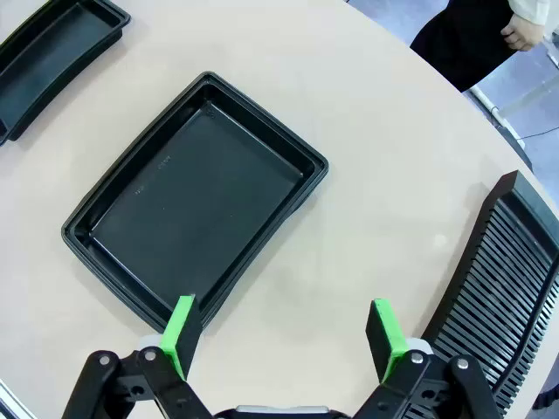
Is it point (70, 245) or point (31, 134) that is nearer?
point (70, 245)

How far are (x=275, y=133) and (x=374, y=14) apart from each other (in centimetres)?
165.5

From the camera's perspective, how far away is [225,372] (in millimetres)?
243

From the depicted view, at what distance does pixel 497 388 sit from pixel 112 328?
40.8 cm

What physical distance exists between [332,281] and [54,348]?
0.27 m

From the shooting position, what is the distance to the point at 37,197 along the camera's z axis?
23.7 centimetres

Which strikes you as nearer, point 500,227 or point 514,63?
point 500,227

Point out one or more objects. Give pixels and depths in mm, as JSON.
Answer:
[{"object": "rack", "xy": [501, 279], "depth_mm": 275}]

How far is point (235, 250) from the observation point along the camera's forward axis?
0.26 m

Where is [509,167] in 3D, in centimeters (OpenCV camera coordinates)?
(30.0, -6.6, 32.7)

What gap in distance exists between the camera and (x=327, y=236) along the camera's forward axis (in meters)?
0.28

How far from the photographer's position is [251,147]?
276 mm

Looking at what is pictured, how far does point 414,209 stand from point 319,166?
4.47 inches

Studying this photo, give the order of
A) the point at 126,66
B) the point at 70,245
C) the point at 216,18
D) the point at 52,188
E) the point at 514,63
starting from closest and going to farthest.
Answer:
the point at 70,245, the point at 52,188, the point at 126,66, the point at 216,18, the point at 514,63

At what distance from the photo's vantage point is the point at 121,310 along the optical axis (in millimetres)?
237

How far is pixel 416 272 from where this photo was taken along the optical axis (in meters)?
0.28

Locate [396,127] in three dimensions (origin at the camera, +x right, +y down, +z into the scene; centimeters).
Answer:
(12.4, -9.5, 30.4)

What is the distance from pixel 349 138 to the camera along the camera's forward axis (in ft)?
0.96
